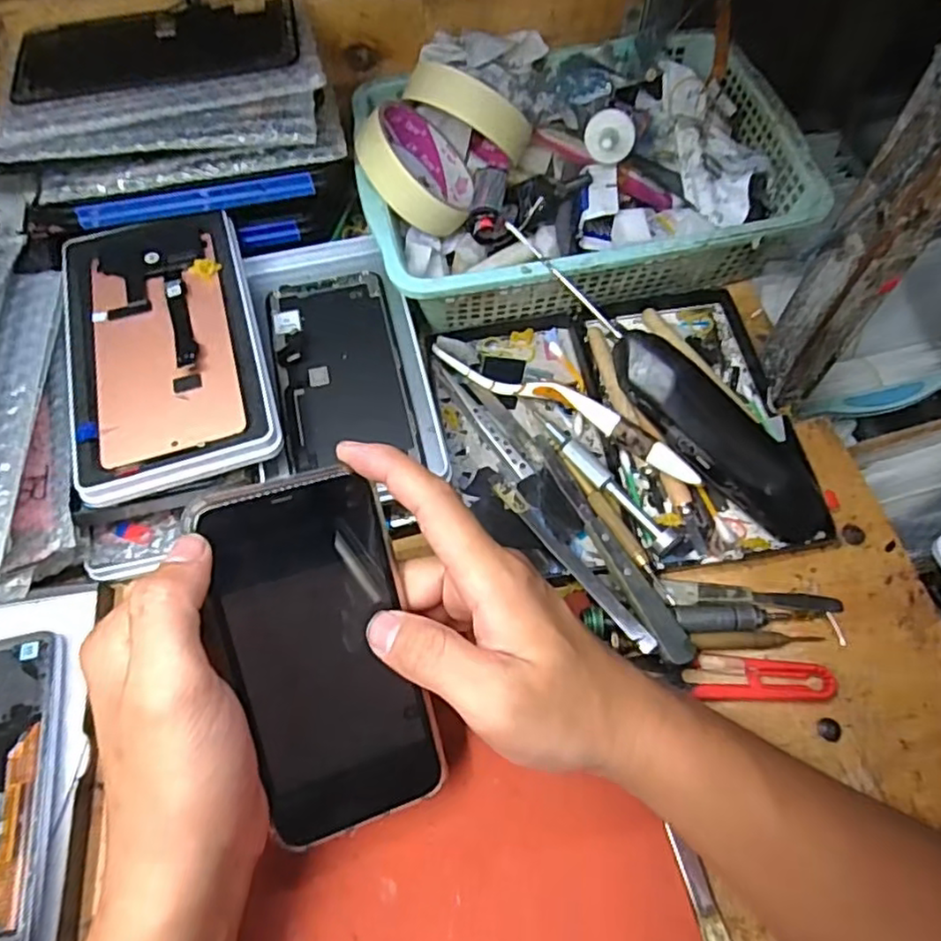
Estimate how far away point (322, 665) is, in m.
0.27
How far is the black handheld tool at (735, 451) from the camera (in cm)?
35.7
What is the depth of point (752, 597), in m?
0.34
